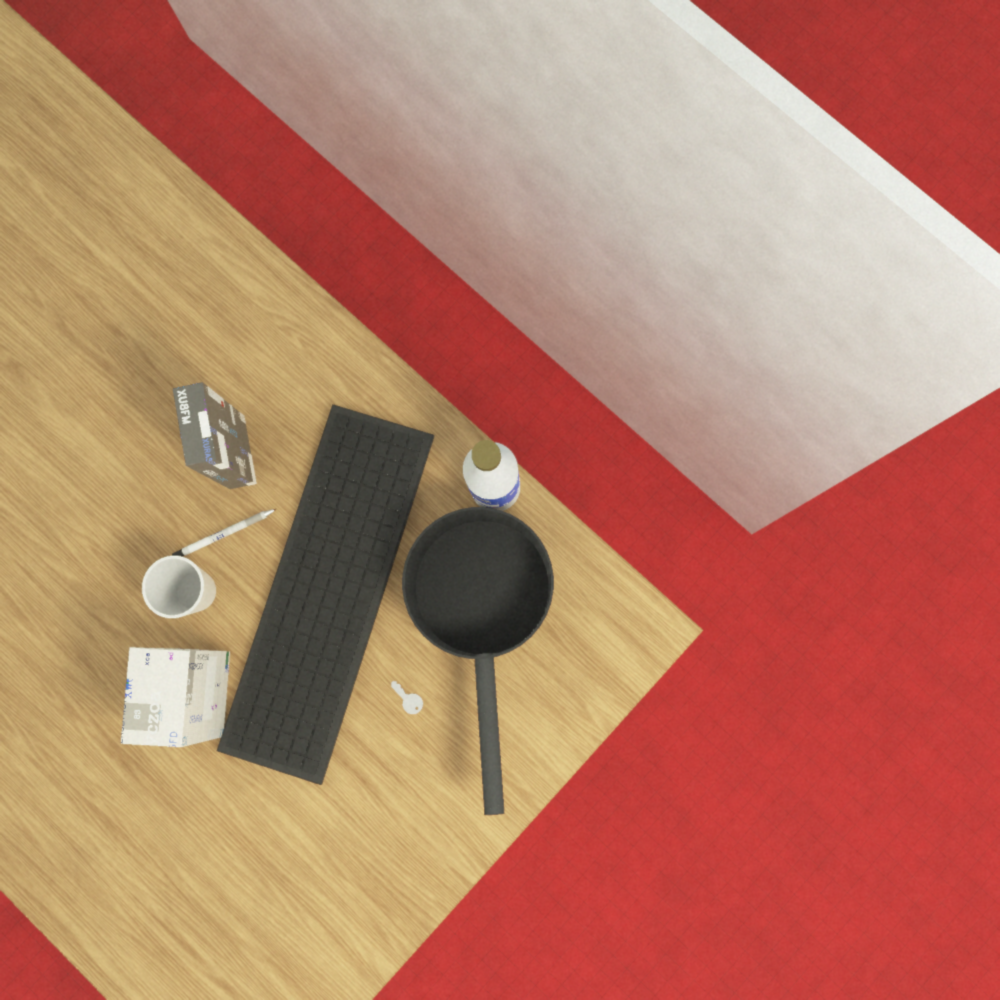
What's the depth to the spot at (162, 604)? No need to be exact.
1.4 m
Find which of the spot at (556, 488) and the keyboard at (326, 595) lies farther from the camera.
the spot at (556, 488)
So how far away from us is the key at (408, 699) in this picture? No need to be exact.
1.4 m
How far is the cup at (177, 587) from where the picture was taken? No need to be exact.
1.4 m
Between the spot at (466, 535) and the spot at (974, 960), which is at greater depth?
the spot at (974, 960)
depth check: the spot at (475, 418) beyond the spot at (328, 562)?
yes
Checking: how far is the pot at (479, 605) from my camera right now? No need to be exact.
1.4 m
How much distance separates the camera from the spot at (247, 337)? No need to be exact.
1.5 m
